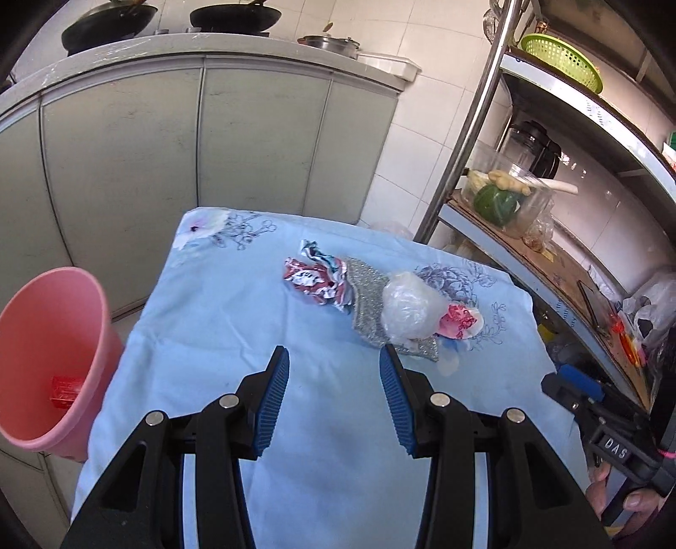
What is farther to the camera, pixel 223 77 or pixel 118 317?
pixel 118 317

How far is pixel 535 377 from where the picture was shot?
10.08 inches

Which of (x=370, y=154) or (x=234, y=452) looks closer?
(x=234, y=452)

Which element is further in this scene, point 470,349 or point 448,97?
point 448,97

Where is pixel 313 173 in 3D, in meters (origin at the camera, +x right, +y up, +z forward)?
(-0.079, 0.394, 0.847)

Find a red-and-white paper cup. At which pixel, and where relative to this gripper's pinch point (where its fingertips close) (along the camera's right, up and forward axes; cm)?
(460, 323), offset (13.5, -0.5, 13.0)

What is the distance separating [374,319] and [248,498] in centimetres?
17.6

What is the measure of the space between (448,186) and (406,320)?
42.8cm

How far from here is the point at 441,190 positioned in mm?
520

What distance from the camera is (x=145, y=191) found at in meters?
0.474

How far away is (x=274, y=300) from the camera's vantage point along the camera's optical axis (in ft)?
0.839

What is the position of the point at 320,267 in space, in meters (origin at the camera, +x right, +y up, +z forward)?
(-0.015, 0.019, 0.249)

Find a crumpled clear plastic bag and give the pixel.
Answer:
(407,310)

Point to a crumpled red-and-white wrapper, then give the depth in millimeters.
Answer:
(317, 280), 237 millimeters

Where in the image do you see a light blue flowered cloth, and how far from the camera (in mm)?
(211, 320), 219 mm

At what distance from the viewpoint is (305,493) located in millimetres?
137

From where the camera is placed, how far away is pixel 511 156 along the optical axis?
56.4cm

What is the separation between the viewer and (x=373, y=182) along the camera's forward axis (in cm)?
111.0

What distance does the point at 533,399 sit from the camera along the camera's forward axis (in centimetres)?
23.1

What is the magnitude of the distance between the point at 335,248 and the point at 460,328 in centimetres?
18.1

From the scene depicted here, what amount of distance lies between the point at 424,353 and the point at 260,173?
0.679 metres
